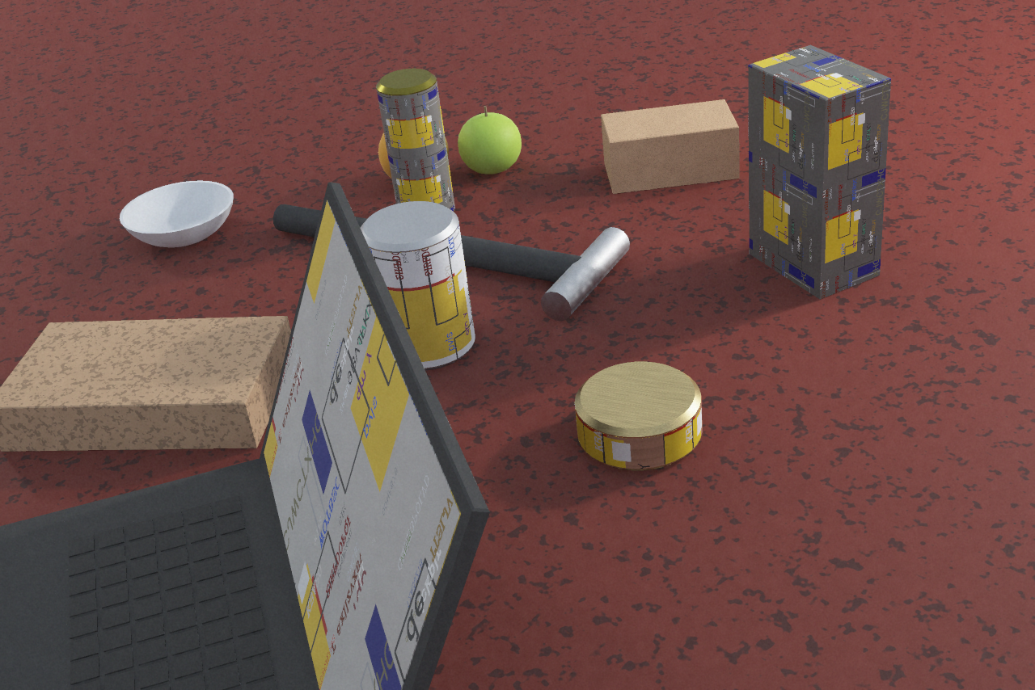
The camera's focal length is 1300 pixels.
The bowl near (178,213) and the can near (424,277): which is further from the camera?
bowl
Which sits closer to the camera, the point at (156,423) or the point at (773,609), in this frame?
point at (773,609)
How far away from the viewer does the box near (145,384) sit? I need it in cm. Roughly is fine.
93
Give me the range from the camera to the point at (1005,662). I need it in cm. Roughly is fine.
69
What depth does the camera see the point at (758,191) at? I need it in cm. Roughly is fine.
104
